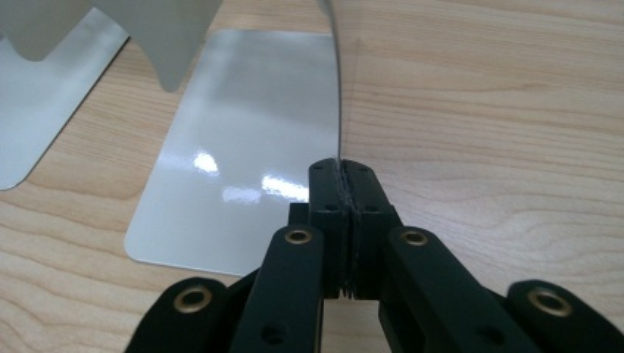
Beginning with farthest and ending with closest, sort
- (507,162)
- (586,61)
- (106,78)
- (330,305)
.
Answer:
(106,78)
(586,61)
(507,162)
(330,305)

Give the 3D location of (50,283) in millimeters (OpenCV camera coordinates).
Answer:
(-105, 43, 128)

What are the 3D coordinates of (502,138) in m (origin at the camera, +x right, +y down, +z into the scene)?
(0.085, -0.017, 0.142)

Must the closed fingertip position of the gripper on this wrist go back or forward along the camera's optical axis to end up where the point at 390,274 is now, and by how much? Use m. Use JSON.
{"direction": "back", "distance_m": 0.040}

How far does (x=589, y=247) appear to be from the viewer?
11.8 cm

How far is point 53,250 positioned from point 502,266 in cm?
18.0

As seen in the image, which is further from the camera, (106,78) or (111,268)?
(106,78)

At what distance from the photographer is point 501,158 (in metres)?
0.138

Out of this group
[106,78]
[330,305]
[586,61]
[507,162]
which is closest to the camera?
[330,305]

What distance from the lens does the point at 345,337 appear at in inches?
4.35

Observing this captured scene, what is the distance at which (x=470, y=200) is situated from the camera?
0.130 metres

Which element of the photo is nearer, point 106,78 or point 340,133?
point 340,133

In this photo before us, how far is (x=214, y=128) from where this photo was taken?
15.5 centimetres

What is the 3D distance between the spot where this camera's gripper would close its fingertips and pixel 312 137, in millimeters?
45

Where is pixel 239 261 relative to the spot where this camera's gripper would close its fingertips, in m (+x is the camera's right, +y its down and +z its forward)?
(-0.037, 0.027, 0.013)

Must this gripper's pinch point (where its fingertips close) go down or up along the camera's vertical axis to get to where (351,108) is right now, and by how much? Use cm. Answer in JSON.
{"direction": "up", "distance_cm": 4.0}

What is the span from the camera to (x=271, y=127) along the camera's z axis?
153mm

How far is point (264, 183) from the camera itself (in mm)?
140

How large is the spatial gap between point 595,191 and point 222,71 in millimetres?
179

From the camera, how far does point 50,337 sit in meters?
0.118

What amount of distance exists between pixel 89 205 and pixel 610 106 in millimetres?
241

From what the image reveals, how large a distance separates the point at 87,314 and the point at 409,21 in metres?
0.209

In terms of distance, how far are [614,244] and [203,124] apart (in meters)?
0.177

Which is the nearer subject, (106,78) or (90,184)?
(90,184)

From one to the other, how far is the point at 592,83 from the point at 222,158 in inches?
7.06

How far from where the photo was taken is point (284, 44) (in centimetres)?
17.8

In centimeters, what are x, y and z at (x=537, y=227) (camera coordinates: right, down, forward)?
(8.8, 2.0, 12.3)
